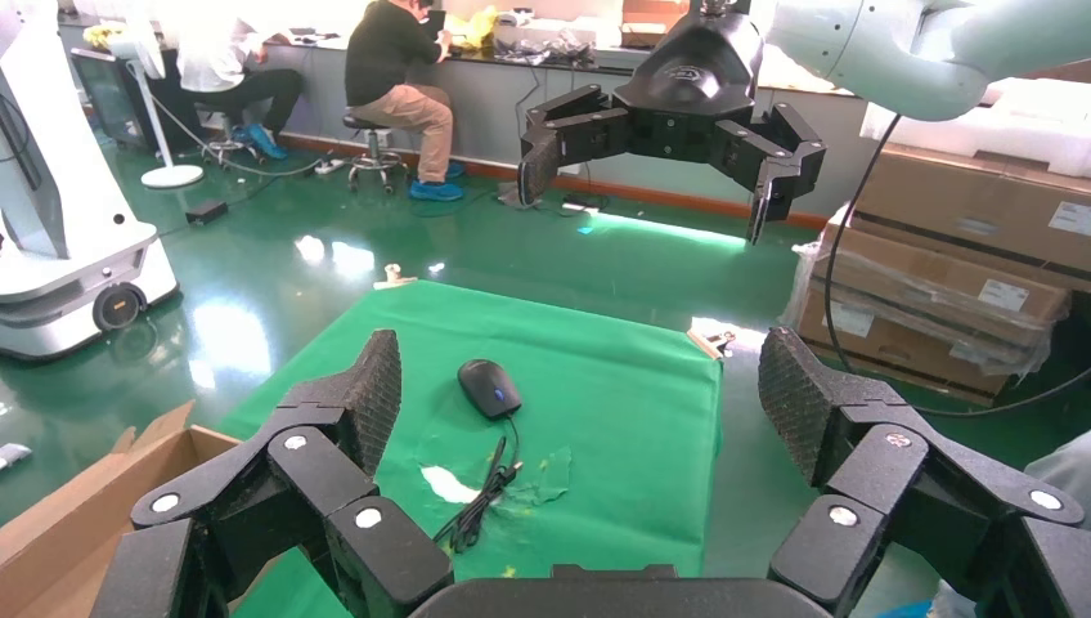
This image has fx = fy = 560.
The box at column 997, row 213 is where the mouse has to end up. Which way does it move, left or right?
=> right
would the box at column 997, row 213 travel farther from the camera or closer to it on its way to the mouse?
=> closer
Compared with 2.3 cm, is the mouse narrower?
=> No
